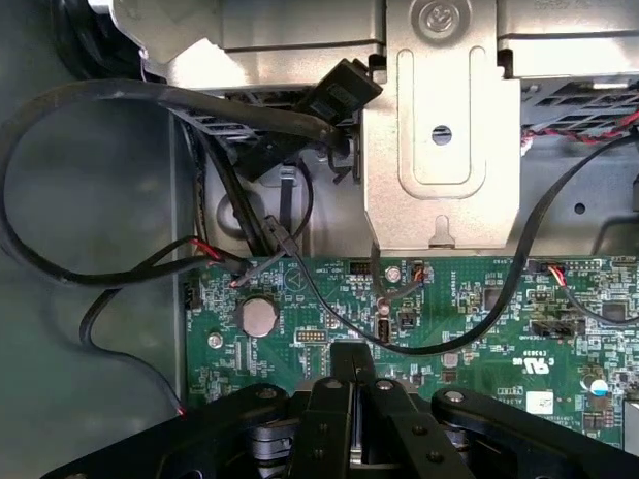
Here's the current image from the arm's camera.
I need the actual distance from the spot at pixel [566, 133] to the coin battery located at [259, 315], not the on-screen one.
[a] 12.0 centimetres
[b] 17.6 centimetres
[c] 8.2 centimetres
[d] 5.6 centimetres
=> [b]
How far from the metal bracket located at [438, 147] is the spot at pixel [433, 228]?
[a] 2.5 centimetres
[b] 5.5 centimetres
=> [a]
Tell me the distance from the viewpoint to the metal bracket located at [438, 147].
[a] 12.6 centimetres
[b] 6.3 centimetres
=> [a]
